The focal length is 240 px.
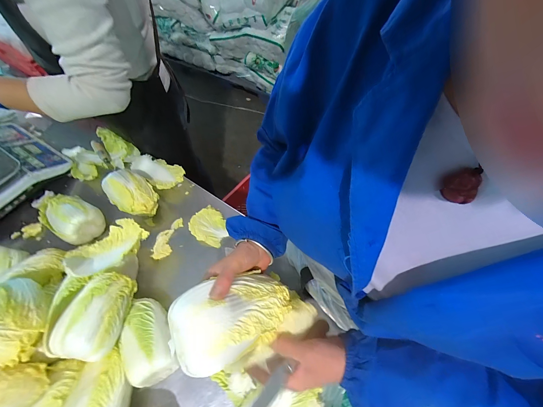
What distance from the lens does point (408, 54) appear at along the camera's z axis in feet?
0.493

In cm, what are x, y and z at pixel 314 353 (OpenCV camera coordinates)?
(5.4, 18.8, 30.4)

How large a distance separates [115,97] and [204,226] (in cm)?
34.7

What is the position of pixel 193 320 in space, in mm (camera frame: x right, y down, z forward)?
(-88, 133, 275)

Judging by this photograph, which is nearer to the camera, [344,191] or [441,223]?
[441,223]

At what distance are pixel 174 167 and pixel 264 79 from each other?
4.620 feet

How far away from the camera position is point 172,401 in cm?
47.8

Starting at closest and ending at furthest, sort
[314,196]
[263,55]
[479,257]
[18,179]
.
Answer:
[479,257]
[314,196]
[18,179]
[263,55]

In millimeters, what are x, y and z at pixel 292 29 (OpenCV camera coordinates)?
(101, -856, 1192)

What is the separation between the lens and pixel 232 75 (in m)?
1.991

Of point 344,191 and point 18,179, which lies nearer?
point 344,191

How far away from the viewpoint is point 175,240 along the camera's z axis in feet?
2.106

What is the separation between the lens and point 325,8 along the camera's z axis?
20.6 cm

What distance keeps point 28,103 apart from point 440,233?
696mm

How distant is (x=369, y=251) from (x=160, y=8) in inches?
84.35

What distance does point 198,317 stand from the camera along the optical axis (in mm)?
278

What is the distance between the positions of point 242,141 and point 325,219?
5.140ft

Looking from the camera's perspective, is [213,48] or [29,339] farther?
[213,48]

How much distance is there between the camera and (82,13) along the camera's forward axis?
14.89 inches

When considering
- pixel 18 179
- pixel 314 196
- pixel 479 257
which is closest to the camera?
pixel 479 257

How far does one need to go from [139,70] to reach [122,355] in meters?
0.616

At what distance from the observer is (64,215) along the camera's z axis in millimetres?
572

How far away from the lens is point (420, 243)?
8.13 inches
